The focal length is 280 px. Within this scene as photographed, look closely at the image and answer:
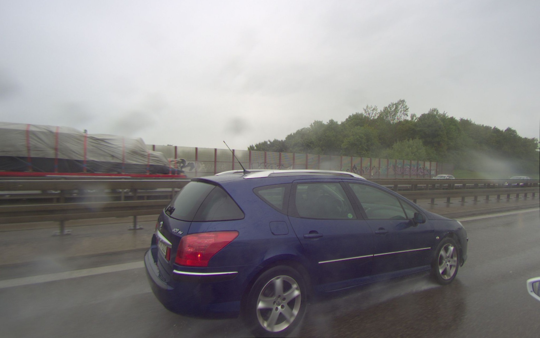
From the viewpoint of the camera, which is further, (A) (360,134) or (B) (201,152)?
(A) (360,134)

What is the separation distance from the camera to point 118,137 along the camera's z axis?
43.9 feet

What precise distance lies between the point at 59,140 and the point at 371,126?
226 feet

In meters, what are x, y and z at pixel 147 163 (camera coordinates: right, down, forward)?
(-6.35, -0.37, 14.17)

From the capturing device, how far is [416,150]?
60.1 metres

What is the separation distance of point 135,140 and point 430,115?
71.4 m

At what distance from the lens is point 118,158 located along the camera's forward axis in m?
13.4

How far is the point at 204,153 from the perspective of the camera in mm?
28581

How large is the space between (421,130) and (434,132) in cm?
294

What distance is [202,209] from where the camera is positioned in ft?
7.21

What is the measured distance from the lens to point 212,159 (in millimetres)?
28934

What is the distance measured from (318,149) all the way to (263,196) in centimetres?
5764

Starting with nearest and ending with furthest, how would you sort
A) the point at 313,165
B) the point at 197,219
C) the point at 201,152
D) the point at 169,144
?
the point at 197,219, the point at 169,144, the point at 201,152, the point at 313,165

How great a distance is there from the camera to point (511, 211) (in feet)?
38.2

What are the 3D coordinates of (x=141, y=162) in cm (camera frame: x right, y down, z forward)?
(-662, -43, 1401)

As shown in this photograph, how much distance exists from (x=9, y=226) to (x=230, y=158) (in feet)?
82.5

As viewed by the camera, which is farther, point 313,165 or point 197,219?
point 313,165

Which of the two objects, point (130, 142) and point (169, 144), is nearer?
point (130, 142)

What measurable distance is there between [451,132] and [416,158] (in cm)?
2067

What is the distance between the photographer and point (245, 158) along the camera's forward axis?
30.8 m

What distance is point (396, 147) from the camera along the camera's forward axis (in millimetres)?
62161

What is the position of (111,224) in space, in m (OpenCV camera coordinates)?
(-7.57, 2.40, 13.05)

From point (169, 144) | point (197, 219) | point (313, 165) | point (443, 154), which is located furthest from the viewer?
point (443, 154)
